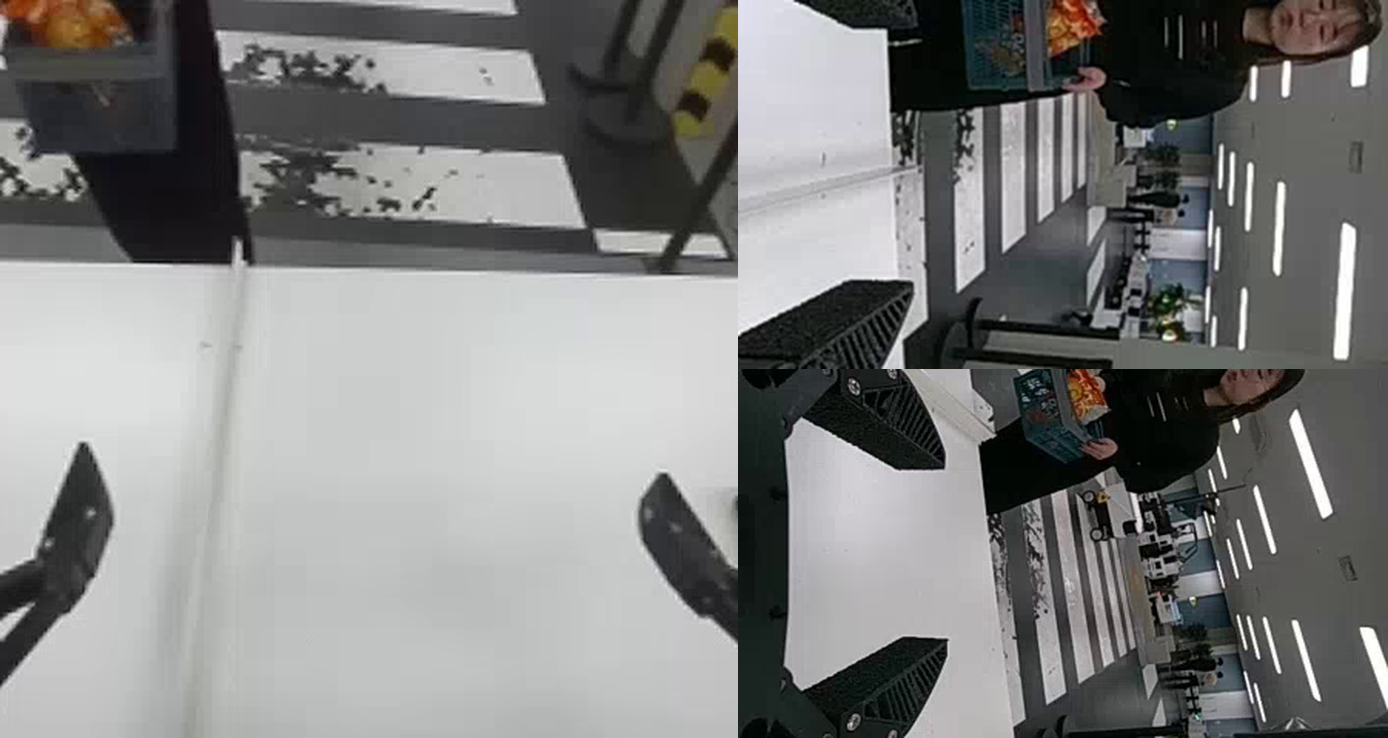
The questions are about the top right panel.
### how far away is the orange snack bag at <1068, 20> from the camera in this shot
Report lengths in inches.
34.1

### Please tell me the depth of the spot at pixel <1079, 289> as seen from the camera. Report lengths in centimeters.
660.6

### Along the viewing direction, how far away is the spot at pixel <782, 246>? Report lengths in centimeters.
50.2

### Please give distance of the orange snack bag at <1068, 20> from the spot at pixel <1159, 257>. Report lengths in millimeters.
14409

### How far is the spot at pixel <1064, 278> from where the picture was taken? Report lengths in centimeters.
558.9

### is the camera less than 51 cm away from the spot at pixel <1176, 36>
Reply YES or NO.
NO

